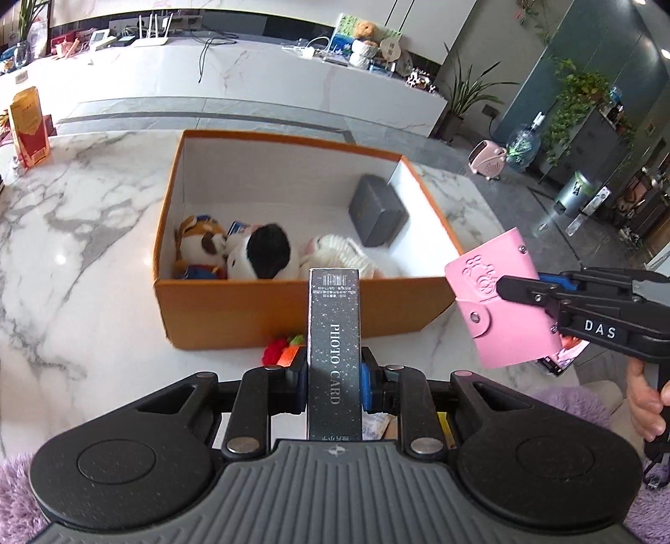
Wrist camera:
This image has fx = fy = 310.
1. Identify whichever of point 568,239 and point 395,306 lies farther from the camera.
point 568,239
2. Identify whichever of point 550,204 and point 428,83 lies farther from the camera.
point 550,204
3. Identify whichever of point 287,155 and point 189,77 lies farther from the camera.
point 189,77
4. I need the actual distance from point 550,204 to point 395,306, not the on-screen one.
roughly 273 centimetres
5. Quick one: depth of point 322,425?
roughly 11 centimetres
